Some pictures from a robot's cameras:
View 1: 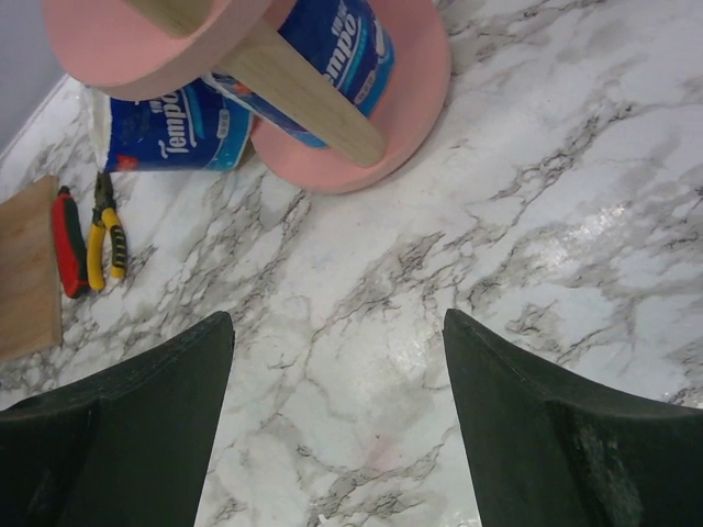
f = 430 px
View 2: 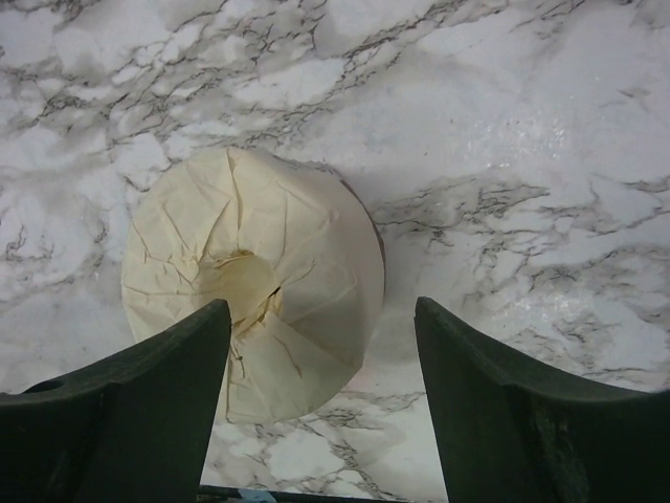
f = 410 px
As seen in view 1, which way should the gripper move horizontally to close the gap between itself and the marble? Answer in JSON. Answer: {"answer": "right"}
